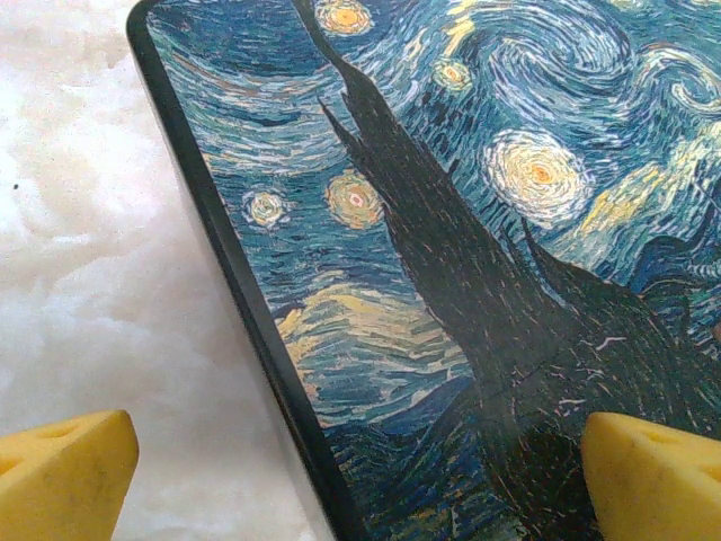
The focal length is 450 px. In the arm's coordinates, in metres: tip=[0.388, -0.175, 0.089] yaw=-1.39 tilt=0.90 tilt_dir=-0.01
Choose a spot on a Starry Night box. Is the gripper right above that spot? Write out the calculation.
Starry Night box: at (456, 200)
Where the gripper would land: (356, 436)
Error right in the picture ≈ 0.025 m
Error up in the picture ≈ 0.058 m
Picture right, in the arm's axes = (cos(yaw), sin(yaw)) = (cos(-1.39), sin(-1.39)) = (0.180, -0.984)
Picture up, in the arm's axes = (-sin(yaw), cos(yaw)) = (0.984, 0.180)
Move = error right × picture right + error up × picture up = 0.025 × (0.180, -0.984) + 0.058 × (0.984, 0.180) = (0.062, -0.014) m
Goal = tip + move = (0.388, -0.175) + (0.062, -0.014) = (0.450, -0.189) m
Length of the move = √(0.062² + (-0.014)²) = 0.064 m
Lined up (within 0.02 m)? 0.064 ≥ 0.02, so no
